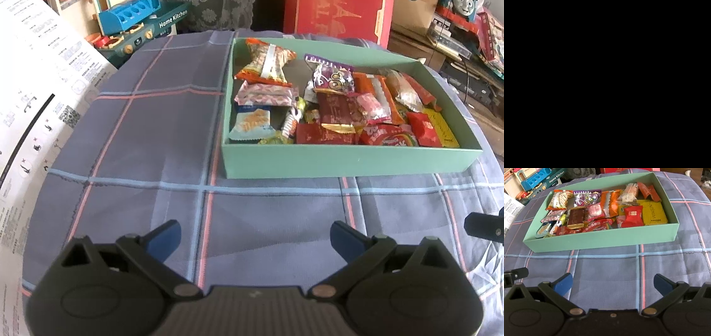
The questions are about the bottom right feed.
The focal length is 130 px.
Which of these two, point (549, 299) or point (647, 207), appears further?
point (647, 207)

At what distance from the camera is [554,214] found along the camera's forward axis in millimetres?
358

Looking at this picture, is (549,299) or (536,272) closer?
(549,299)

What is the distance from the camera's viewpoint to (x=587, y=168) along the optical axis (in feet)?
2.899

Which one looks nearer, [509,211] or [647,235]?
[647,235]

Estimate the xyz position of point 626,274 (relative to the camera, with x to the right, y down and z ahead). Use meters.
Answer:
(0.037, 0.045, 0.242)

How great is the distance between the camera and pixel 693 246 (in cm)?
23.2

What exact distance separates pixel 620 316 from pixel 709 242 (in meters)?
0.299

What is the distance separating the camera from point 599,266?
0.266 metres

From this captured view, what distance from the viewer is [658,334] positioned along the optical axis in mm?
40

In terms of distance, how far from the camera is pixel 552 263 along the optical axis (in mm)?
297

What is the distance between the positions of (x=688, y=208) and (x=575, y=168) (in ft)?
3.420

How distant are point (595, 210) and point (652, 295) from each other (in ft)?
0.766

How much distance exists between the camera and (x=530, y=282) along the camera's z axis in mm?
282

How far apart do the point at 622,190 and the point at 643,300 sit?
318mm

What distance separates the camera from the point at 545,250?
313 mm

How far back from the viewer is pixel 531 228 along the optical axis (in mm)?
321

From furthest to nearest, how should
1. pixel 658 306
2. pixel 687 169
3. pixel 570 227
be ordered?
pixel 687 169, pixel 570 227, pixel 658 306

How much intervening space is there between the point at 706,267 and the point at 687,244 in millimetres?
68

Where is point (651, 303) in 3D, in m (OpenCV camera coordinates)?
(0.077, 0.092, 0.202)

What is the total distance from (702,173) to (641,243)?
81.6 cm

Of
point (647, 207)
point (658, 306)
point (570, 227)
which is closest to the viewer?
point (658, 306)

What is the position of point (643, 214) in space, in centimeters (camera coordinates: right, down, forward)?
(8.5, -8.9, 28.0)
